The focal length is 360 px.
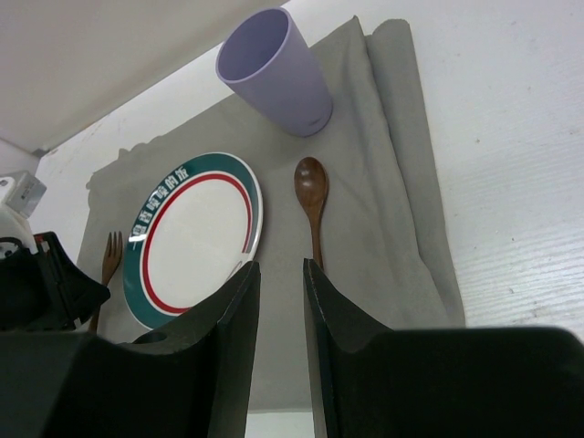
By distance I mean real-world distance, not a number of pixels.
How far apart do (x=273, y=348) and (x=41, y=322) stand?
21.7 cm

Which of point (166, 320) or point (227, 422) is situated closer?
point (227, 422)

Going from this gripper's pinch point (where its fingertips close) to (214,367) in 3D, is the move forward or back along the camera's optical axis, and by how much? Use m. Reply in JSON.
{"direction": "back", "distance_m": 0.075}

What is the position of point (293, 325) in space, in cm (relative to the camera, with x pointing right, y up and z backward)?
(0.0, -8.5, -29.6)

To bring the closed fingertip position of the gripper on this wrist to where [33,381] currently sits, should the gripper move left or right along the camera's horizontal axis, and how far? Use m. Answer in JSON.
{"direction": "left", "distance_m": 0.018}

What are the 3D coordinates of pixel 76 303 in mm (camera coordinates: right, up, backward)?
(-222, -84, -365)

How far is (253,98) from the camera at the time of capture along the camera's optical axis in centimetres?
30.3

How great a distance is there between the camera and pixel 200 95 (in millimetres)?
521

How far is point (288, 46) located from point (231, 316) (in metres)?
0.241

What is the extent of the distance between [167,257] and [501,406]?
41.0cm

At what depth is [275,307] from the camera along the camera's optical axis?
0.310 m

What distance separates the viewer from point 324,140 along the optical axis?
34.8cm

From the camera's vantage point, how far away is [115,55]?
22.97 inches

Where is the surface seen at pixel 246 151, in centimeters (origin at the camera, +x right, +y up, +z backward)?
(-5.2, 7.9, -40.2)

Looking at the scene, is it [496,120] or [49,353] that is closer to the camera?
[49,353]

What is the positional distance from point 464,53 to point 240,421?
13.35 inches

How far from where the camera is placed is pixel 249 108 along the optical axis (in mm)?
419

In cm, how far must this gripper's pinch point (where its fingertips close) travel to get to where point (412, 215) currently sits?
16.3

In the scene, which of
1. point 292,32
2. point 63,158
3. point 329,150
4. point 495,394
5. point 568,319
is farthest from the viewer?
point 63,158

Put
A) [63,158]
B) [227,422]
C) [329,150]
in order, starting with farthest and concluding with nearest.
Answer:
[63,158] > [329,150] > [227,422]

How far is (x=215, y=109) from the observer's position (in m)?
0.453

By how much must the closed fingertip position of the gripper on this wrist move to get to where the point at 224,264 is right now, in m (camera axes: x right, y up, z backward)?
(-0.063, -0.023, -0.207)

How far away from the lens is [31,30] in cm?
53.8

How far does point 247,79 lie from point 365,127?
107 mm

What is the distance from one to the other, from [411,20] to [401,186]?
20.0 cm

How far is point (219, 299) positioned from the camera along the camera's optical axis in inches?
3.97

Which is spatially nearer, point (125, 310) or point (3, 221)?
point (3, 221)
